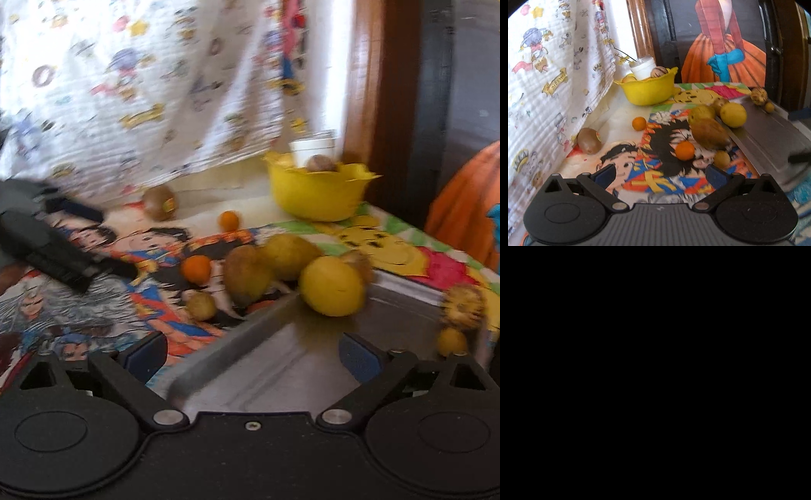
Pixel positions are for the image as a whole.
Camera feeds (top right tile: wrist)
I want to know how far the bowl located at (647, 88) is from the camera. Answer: 396 mm
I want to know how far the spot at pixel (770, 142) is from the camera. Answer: 216 mm
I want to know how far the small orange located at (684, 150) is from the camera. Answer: 223 mm
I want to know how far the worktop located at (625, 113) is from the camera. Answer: 440 mm
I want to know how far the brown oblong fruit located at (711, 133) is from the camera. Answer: 219 mm
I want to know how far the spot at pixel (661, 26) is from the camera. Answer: 625 mm
